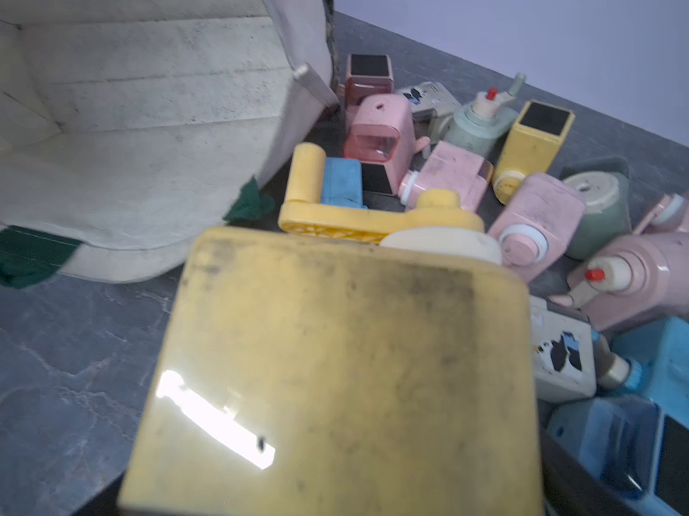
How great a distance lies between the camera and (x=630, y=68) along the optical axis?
0.389 m

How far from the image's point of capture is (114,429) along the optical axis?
21.8 cm

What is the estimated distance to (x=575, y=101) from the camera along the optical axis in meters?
0.443

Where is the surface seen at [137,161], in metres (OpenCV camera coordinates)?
(-0.205, -0.090, 0.294)

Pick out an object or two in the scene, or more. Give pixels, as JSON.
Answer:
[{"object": "yellow sharpener", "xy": [329, 357]}]

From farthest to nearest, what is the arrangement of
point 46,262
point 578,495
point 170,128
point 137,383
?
1. point 170,128
2. point 137,383
3. point 46,262
4. point 578,495

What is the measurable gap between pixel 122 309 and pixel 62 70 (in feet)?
0.777

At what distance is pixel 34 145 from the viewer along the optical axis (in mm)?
297

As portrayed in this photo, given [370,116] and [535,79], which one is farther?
[535,79]

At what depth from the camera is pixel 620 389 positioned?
20.9 cm

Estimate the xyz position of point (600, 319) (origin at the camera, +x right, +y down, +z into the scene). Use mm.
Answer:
(223, 50, 253)

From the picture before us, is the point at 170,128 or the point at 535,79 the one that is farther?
the point at 535,79

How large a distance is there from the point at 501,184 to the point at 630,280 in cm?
14.3

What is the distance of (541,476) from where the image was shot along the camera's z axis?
0.057 m

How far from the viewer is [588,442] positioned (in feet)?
0.603

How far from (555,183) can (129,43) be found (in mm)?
419

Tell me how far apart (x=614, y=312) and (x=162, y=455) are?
31.5cm

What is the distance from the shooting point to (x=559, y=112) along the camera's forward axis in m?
0.291
